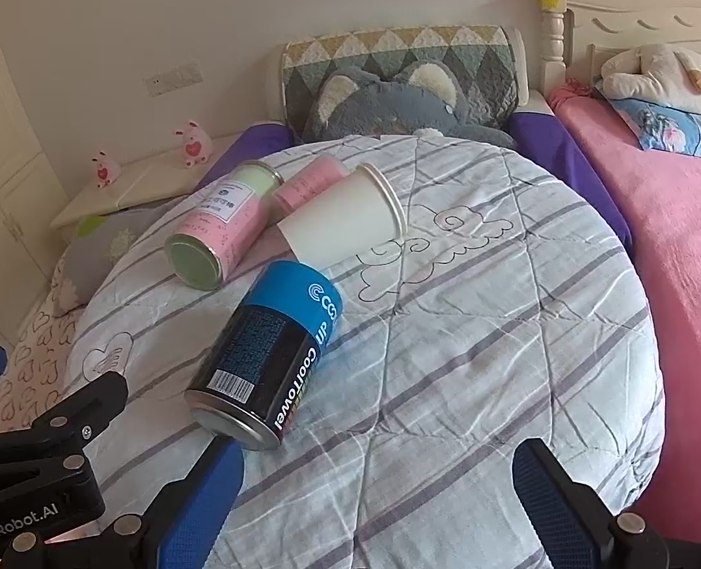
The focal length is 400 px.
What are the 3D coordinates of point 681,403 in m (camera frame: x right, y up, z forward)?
(0.445, -0.144, 0.385)

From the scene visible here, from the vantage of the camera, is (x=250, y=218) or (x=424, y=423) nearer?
(x=424, y=423)

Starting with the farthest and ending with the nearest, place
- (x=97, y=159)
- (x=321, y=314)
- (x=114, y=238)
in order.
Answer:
(x=97, y=159) → (x=114, y=238) → (x=321, y=314)

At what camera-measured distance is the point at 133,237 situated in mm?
1102

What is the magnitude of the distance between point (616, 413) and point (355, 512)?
0.567ft

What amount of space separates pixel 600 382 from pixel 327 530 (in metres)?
0.193

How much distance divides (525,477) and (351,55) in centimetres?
118.0

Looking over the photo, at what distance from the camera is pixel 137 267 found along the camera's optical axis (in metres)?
0.416

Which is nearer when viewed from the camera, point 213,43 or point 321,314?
point 321,314

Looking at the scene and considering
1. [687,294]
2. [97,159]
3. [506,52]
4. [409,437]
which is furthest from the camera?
[97,159]

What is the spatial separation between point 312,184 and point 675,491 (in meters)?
0.583

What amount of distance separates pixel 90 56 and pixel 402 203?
168.6 centimetres

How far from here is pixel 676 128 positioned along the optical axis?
725 mm

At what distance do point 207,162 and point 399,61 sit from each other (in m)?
0.718

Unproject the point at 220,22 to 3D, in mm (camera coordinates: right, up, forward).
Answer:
(-464, 937, 1141)

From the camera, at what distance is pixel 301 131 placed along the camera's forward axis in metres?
1.134

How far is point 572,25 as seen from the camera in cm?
90.3

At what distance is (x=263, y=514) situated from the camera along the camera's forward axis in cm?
19.8

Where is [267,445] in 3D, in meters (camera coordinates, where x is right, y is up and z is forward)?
(-0.049, -0.092, 0.216)

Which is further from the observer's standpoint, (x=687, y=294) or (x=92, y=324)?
(x=687, y=294)

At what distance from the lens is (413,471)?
20.2 cm

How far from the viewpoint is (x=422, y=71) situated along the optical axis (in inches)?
36.65

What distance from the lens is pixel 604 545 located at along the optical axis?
0.053 metres
